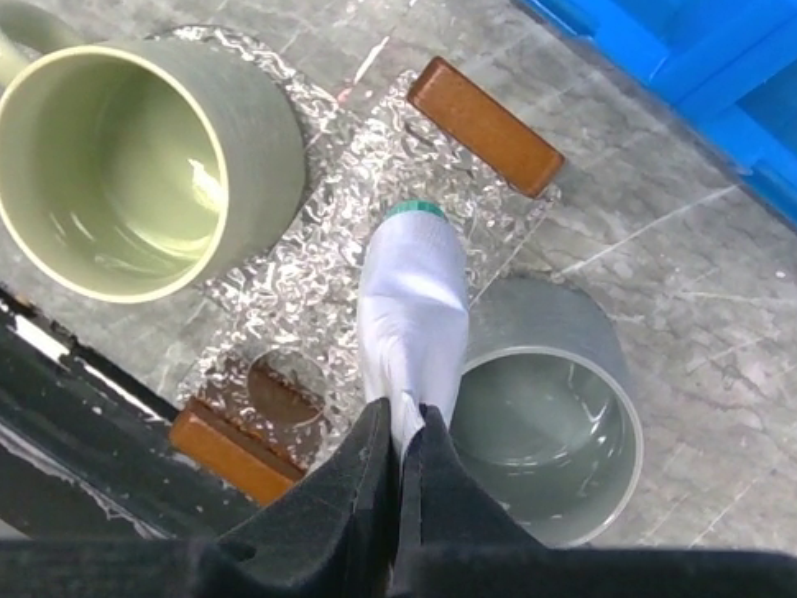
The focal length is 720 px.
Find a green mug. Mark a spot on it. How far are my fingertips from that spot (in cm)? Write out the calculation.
Where the fingertips would meet: at (402, 415), depth ≈ 14.9 cm
Green mug: at (143, 138), depth ≈ 33.0 cm
Ahead = object depth - fingertip depth = 33.0 - 14.9 = 18.1 cm
Right of the fingertips ≈ -12.7 cm
Down from the fingertips ≈ -10.5 cm
Total distance = sqrt(ahead^2 + right^2 + down^2) = sqrt(18.1^2 + (-12.7)^2 + (-10.5)^2) = 24.5 cm
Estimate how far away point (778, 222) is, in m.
0.329
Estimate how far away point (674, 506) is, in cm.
38.0
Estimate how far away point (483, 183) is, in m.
0.326
